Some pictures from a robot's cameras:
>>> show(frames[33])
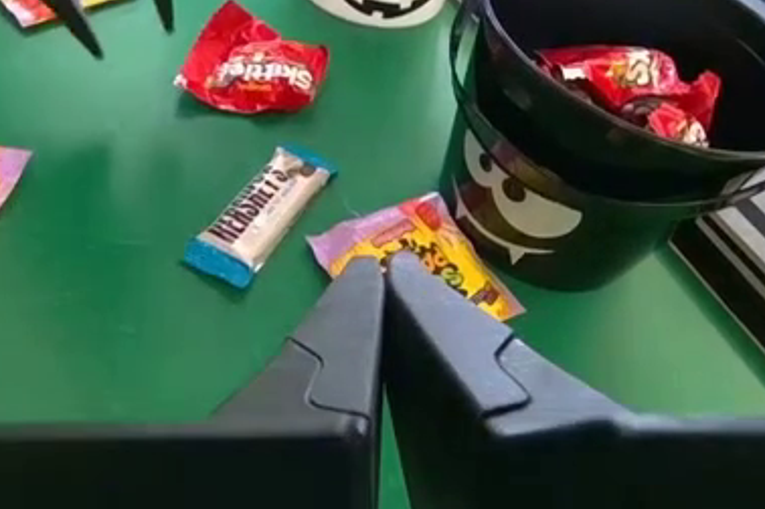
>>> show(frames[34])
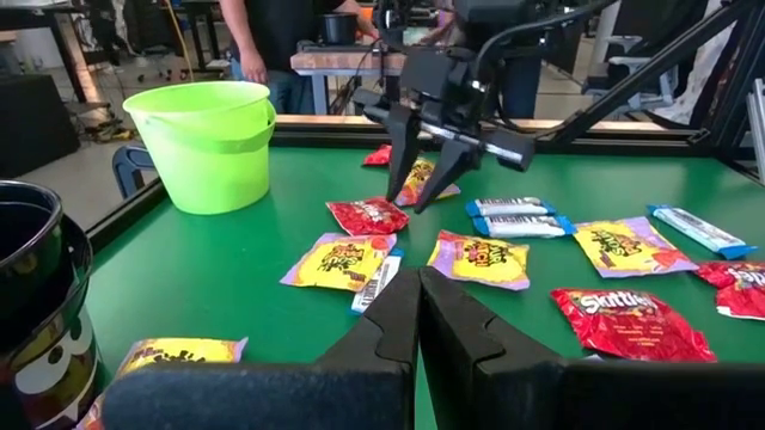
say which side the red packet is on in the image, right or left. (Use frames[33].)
left

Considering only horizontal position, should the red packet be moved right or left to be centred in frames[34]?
left

